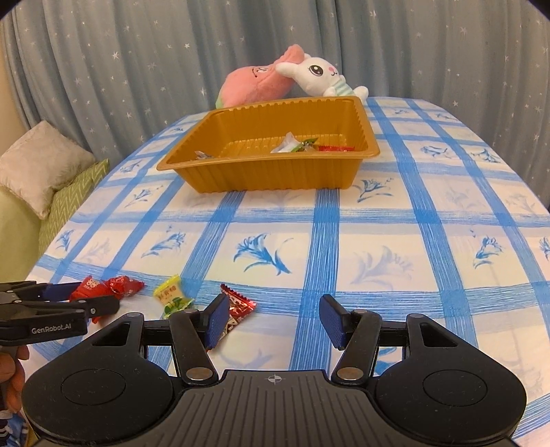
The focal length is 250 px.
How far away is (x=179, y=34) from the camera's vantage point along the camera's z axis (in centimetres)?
58.3

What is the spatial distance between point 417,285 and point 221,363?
166 mm

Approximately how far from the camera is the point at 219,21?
55.5cm

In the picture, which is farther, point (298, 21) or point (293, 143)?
point (298, 21)

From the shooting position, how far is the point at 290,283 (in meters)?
0.214

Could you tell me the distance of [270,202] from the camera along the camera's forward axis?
0.304 m

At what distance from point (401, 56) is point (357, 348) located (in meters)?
0.837

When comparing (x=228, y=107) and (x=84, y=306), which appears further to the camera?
(x=228, y=107)

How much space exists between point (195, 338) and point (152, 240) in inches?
9.85

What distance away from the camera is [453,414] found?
0.035 m

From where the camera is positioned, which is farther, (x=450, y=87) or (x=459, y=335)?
(x=450, y=87)

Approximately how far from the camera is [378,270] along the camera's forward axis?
0.680 feet

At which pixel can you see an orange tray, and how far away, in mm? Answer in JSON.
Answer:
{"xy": [268, 175], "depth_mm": 297}

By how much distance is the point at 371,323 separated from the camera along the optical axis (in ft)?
0.268

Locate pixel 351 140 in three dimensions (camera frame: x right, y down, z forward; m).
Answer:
(0.114, -0.143, 0.349)

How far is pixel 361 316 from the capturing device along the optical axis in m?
0.090

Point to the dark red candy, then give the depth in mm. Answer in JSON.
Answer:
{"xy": [237, 308], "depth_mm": 193}

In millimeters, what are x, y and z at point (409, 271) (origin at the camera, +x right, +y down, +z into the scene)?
(117, 29, 200)

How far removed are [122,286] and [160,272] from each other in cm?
4.4
